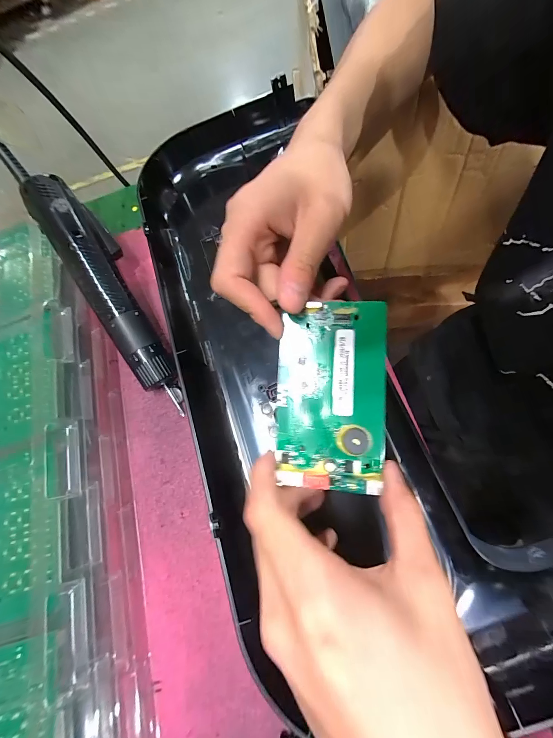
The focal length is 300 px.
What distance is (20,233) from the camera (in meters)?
0.303

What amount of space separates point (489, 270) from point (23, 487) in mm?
448

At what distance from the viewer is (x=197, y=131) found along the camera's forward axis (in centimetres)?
31.5

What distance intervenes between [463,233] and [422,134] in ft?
0.516

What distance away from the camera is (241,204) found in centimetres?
16.1

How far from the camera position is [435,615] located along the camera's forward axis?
11.3cm

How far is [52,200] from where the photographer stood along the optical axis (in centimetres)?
24.1

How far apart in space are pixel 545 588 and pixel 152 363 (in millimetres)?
299

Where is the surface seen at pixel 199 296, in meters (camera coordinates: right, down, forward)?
(-0.075, -0.071, 0.293)

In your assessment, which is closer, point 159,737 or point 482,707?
point 482,707

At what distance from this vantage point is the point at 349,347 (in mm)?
173

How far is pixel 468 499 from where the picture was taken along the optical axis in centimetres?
34.9

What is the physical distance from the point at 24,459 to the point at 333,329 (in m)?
0.242

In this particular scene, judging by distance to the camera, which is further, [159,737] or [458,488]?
[458,488]

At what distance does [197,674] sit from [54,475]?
0.164m

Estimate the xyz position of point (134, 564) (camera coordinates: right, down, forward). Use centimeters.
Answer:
(-10.6, 14.5, 22.3)

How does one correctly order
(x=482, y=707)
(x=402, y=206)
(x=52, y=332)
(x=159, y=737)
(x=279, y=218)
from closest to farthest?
(x=482, y=707) < (x=279, y=218) < (x=159, y=737) < (x=52, y=332) < (x=402, y=206)

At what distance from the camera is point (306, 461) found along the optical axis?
172mm

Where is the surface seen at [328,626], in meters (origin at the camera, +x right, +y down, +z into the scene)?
(0.018, 0.087, 0.101)

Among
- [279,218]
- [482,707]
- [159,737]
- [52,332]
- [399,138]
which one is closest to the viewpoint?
[482,707]

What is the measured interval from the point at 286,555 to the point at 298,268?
13.9 centimetres

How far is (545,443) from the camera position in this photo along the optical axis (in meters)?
0.327
